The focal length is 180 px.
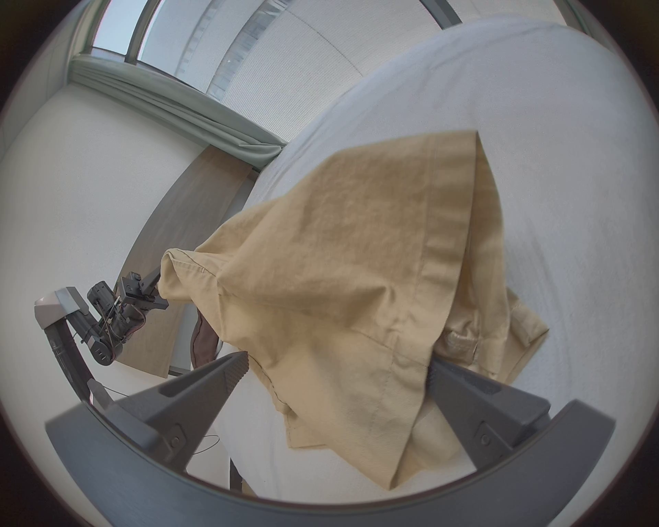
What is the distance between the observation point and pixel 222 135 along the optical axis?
3.025 ft

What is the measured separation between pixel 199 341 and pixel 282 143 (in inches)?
49.41

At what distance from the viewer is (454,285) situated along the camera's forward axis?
0.073 meters

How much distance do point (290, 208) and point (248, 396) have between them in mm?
276

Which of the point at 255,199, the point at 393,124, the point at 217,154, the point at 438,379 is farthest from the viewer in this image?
the point at 217,154

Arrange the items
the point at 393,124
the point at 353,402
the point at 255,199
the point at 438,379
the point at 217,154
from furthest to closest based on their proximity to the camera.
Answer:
the point at 217,154, the point at 255,199, the point at 393,124, the point at 353,402, the point at 438,379

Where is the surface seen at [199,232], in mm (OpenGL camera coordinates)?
(-751, 181, -887)

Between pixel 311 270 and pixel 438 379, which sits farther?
pixel 311 270

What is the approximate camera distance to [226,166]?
1087mm

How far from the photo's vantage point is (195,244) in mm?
853

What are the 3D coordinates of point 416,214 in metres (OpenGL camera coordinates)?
(0.043, 0.024, -0.080)

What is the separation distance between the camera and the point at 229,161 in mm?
1113

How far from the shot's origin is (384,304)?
9.4cm

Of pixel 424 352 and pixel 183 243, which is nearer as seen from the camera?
pixel 424 352

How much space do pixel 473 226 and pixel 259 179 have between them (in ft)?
4.377

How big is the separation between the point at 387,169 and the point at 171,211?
120.0cm

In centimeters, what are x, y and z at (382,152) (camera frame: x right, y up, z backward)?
(2.9, 6.1, -8.6)

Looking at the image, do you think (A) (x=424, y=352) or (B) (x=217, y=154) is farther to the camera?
(B) (x=217, y=154)

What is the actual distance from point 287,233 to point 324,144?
1.424ft

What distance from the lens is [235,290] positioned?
125 millimetres

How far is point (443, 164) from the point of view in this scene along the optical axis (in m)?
0.067

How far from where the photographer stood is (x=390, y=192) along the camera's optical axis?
0.284 feet

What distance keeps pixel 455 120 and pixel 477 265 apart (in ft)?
0.633
